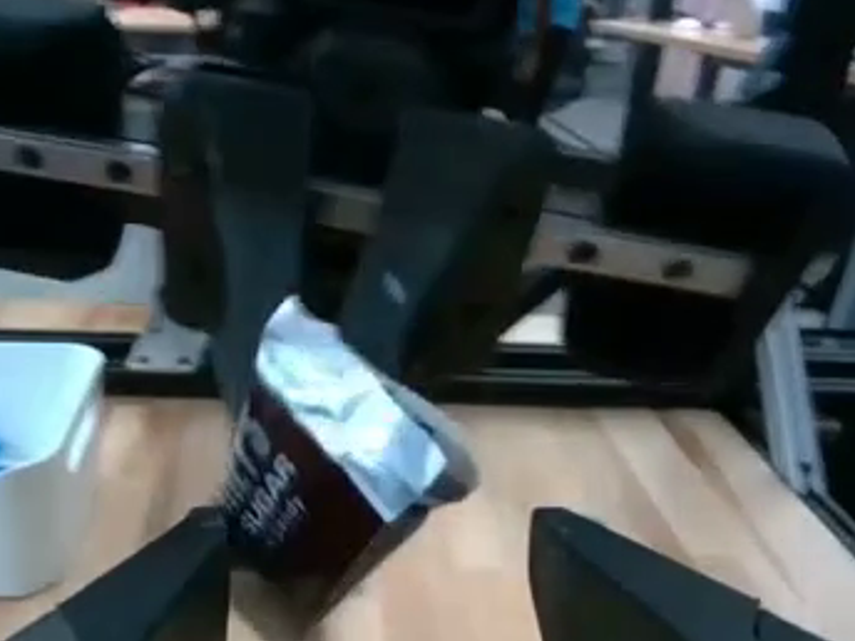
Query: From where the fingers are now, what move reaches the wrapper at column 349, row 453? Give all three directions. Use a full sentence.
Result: From the current fingertip position, the wrapper at column 349, row 453 is reached by moving 6 mm left, 17 mm up and 10 mm back.
